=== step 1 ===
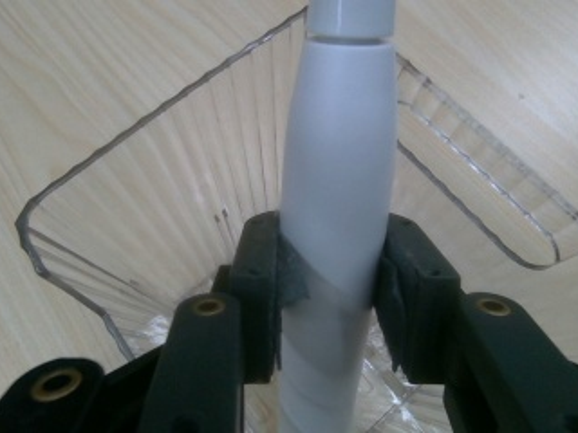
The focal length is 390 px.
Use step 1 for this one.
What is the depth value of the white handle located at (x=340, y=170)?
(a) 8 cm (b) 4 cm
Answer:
a
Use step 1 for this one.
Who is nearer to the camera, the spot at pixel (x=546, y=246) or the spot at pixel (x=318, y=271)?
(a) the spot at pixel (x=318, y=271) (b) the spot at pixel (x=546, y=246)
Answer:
a
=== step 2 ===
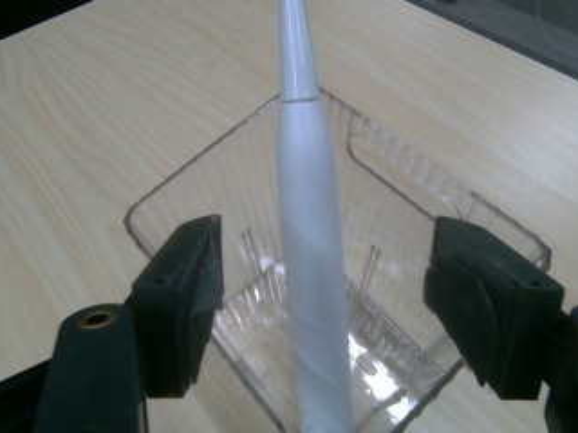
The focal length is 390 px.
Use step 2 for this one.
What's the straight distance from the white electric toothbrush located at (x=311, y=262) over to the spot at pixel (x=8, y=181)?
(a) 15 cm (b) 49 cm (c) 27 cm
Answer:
c
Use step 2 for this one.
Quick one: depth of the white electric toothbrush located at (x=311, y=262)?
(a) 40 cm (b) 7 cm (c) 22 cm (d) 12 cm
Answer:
d
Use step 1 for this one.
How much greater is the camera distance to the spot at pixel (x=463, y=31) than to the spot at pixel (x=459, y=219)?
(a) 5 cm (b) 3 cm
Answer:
a
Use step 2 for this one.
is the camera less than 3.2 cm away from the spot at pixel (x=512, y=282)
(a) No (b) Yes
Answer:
a
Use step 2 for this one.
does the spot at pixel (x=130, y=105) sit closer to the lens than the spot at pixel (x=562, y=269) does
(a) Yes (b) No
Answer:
b
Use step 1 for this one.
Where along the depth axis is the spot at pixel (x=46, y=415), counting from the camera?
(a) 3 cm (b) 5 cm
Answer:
b
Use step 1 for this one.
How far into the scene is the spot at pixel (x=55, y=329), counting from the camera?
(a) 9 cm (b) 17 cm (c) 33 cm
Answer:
b
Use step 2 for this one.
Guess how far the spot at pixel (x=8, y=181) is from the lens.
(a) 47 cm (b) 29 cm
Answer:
b
